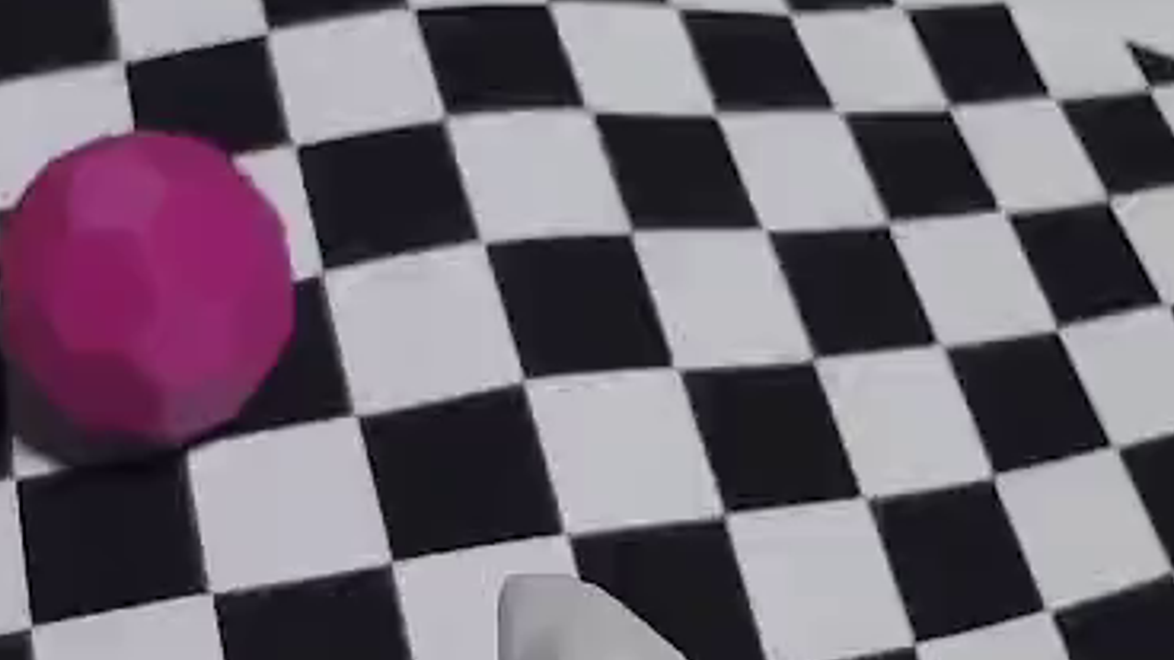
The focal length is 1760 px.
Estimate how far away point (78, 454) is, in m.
0.20
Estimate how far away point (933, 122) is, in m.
0.24
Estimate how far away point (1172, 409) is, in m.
0.21
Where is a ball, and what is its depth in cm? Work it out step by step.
Position in the image: (145, 259)
Opposite edges: (145, 132), (145, 444)
Size in the image = 444 − 132 = 312 px
Real size ≈ 3.4 cm
Depth = focal length × real size / size in the image = 1760 × 3.4 / 312 = 19.2 cm
